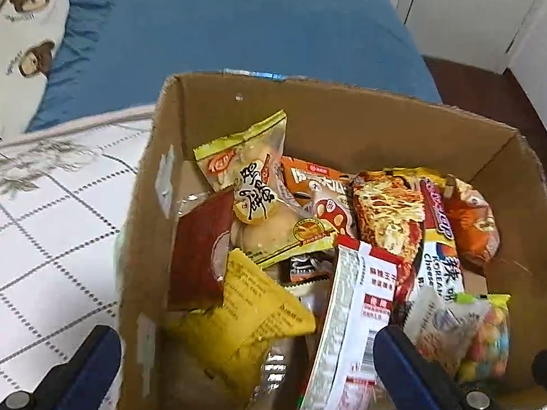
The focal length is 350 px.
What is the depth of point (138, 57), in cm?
100.7
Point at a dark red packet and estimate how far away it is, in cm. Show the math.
Pixel: (198, 256)
Opposite edges: (192, 309), (208, 198)
Size in the image = sqrt((208 - 192)^2 + (309 - 198)^2) = 112 px
True size: about 9.0 cm
Distance = focal length * true size / size in the image = 350 * 9.0 / 112 = 28.1 cm
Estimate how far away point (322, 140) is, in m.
0.296
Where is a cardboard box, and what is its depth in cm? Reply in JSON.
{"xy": [361, 108], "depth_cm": 26.1}
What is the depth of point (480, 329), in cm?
25.0
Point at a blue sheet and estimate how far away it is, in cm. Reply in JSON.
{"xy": [242, 29], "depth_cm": 109.3}
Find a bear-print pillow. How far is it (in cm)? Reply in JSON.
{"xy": [6, 57], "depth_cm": 86.0}
